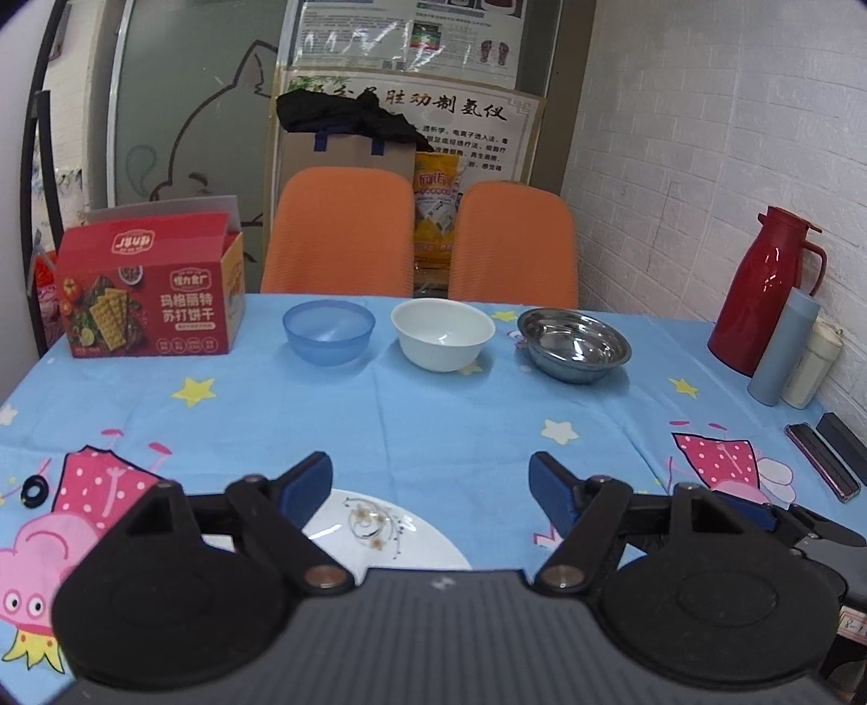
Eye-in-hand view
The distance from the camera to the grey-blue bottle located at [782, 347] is 45.0 cm.
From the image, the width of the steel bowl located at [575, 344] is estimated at 13.1 cm.
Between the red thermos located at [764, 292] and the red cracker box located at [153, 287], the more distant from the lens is the red thermos.
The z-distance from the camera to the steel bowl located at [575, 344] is 50.5 cm.
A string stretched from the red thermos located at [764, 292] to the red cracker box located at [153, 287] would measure 85.9 cm.
